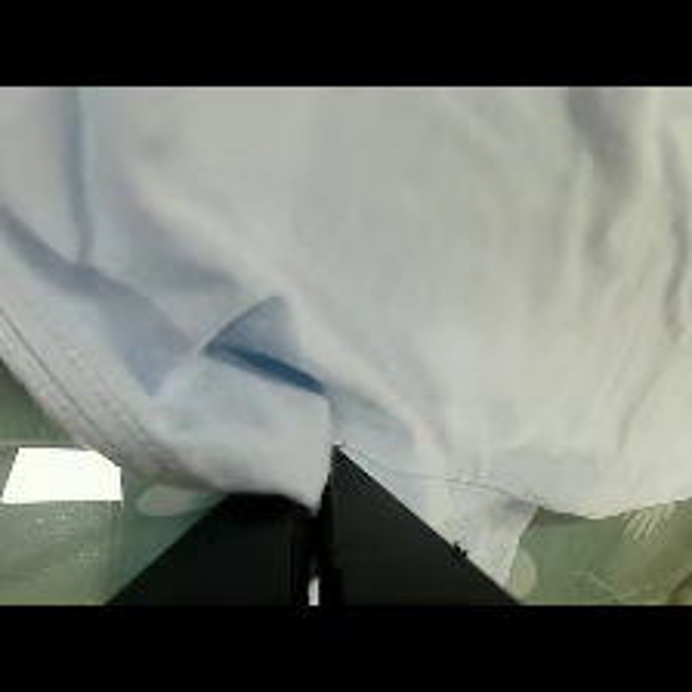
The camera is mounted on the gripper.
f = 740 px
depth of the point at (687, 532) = 51.7 cm
